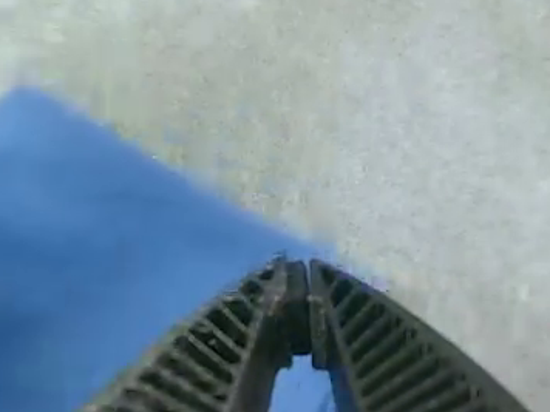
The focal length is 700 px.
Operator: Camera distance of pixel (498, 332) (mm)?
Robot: about 270 mm
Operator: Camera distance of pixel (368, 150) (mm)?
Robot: about 293 mm
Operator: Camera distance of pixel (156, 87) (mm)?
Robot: about 293 mm
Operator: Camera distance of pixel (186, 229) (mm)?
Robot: about 270 mm
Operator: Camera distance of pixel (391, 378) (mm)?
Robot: about 103 mm
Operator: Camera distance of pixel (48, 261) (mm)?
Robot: about 258 mm
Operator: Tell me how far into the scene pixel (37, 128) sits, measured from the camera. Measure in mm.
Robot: about 276 mm
